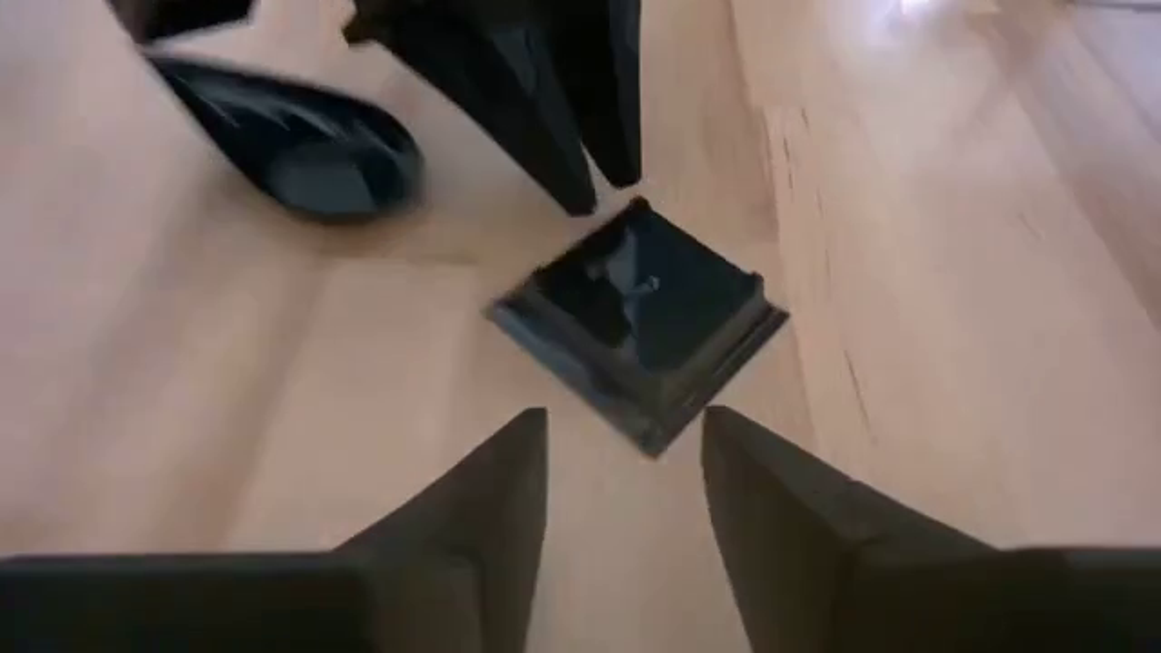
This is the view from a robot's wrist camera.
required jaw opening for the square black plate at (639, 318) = 5.8 cm
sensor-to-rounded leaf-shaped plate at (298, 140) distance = 17.4 cm
